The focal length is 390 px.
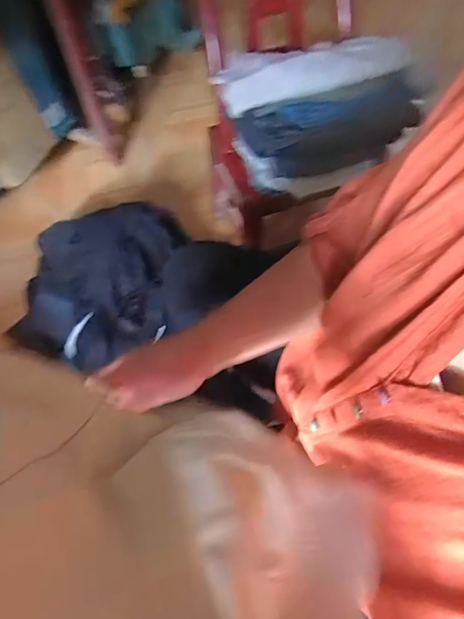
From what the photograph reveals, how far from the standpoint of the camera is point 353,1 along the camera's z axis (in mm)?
932

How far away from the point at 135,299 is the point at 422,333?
0.726 meters

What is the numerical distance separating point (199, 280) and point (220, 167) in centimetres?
60.1

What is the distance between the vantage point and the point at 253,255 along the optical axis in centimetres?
65.0

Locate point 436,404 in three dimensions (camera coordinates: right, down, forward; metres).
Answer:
(0.133, 0.062, 0.255)

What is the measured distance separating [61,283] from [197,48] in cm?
134.4

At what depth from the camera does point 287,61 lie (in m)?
0.740

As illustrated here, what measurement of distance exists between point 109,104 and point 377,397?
152.0 centimetres

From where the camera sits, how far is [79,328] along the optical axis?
0.882m

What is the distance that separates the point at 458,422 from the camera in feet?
0.788

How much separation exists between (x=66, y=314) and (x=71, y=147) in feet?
2.198

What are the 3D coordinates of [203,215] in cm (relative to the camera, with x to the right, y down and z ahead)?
(-9.8, -32.8, 137.5)

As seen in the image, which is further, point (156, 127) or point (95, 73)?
point (156, 127)

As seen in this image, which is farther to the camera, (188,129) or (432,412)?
(188,129)

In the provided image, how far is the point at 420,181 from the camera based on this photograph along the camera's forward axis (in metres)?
0.278

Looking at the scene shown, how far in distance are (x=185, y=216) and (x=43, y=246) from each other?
0.472m

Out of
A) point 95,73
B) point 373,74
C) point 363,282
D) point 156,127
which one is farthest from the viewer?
point 156,127

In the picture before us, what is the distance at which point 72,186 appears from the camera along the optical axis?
134.0 cm

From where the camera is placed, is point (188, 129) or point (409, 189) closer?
point (409, 189)

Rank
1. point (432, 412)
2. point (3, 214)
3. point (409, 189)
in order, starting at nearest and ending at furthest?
1. point (432, 412)
2. point (409, 189)
3. point (3, 214)

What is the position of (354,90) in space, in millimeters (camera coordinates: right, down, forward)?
(243, -435, 780)

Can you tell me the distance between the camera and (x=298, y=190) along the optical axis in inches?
35.78

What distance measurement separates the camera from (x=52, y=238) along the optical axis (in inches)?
41.01
